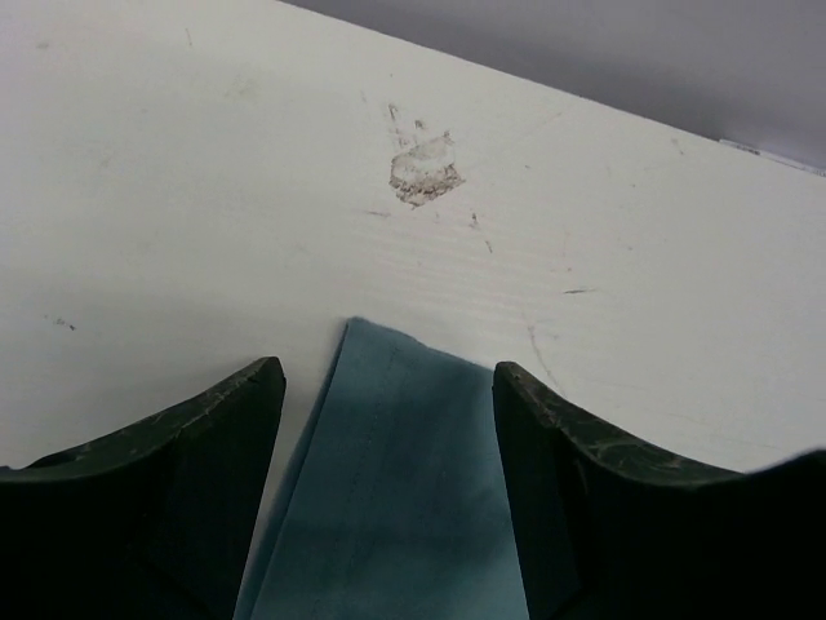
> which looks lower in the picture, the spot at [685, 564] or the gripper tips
the spot at [685, 564]
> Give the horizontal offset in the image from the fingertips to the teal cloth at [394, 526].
right: 3 millimeters
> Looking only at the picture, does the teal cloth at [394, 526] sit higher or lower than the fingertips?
lower
